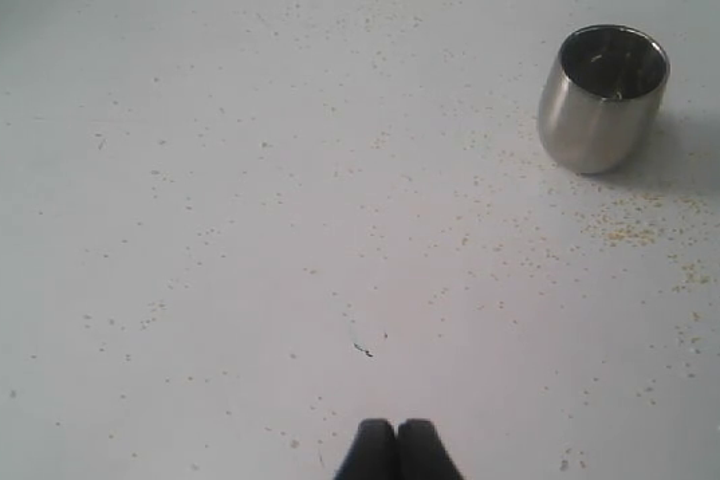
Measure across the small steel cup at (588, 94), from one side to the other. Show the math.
Actual size ≈ 6.8 cm
Edge pixels: (548, 78), (651, 119)
Size in pixels = √((651 - 548)² + (119 - 78)²) = 111 px
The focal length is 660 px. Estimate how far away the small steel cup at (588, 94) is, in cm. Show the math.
Distance from the camera = focal length × actual size / size in pixels = 660 × 6.8 / 111 = 40.4 cm
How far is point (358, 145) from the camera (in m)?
0.480
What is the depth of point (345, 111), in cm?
49.7
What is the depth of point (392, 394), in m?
0.386
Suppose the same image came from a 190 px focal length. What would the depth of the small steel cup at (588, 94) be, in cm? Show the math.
Distance from the camera = focal length × actual size / size in pixels = 190 × 6.8 / 111 = 11.6 cm
